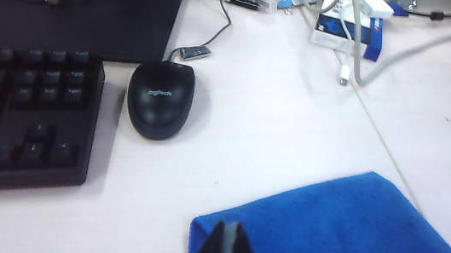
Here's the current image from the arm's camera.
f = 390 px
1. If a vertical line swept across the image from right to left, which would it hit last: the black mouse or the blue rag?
the black mouse
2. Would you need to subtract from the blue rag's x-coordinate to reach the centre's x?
yes
